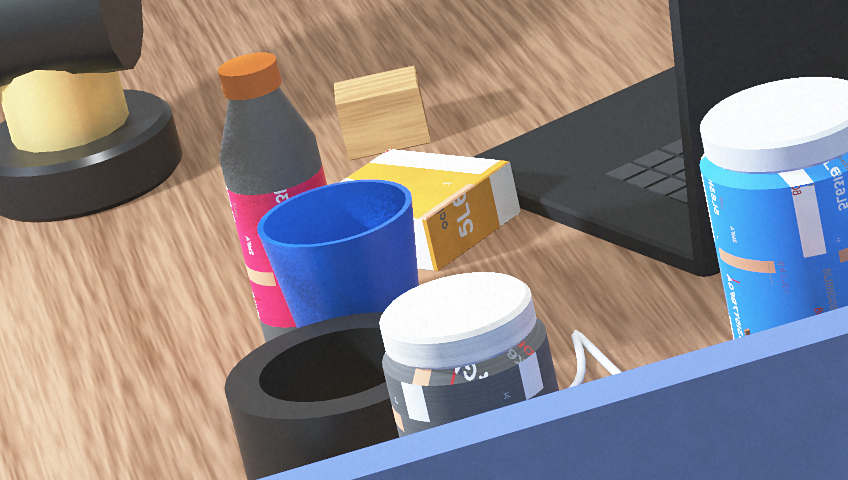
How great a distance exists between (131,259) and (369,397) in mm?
377

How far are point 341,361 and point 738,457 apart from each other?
0.570 metres

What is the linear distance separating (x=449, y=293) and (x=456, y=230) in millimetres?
388

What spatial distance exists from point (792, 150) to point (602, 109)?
0.444 meters

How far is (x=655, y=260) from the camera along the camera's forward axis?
185.8 centimetres

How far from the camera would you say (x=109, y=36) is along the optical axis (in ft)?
6.731

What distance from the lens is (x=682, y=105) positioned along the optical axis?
177.4 centimetres

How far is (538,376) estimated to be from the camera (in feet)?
4.936

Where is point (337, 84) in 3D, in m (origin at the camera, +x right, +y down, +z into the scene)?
(-0.050, -0.090, 2.092)

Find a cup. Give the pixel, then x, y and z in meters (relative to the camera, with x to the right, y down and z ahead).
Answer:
[342, 248], at (-0.039, 0.004, 1.745)

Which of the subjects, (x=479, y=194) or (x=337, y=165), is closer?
(x=479, y=194)

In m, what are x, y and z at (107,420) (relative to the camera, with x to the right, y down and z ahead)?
(-0.159, 0.091, 1.819)

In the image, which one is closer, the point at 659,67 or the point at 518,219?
the point at 518,219

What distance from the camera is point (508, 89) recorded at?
6.983ft

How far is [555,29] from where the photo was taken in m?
2.206

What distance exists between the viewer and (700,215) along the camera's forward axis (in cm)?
180.2

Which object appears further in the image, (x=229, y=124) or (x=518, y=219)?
(x=518, y=219)

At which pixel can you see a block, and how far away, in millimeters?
(381,112), 2067 millimeters

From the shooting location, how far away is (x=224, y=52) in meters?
2.296
